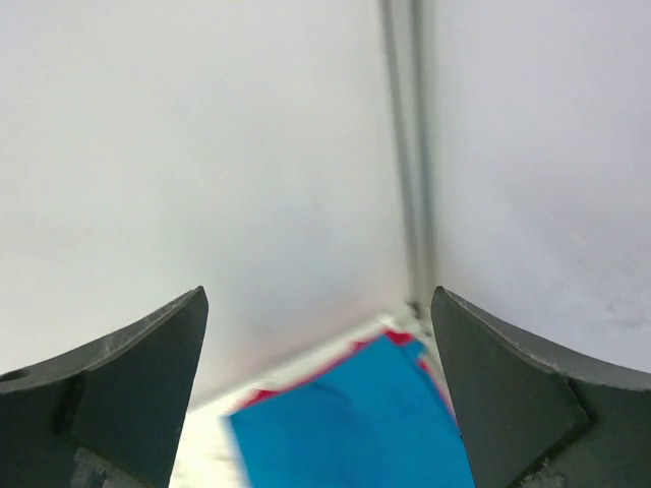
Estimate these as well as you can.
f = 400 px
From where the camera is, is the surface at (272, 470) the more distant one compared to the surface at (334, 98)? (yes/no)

Yes.

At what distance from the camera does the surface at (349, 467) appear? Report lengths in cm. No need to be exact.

43 cm.

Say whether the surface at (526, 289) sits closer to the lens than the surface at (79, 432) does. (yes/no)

No.

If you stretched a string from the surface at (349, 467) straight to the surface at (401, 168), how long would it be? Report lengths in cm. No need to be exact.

32 cm.

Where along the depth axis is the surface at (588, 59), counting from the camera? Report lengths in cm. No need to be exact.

19 cm.

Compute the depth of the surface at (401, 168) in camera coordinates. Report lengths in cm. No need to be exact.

38 cm.

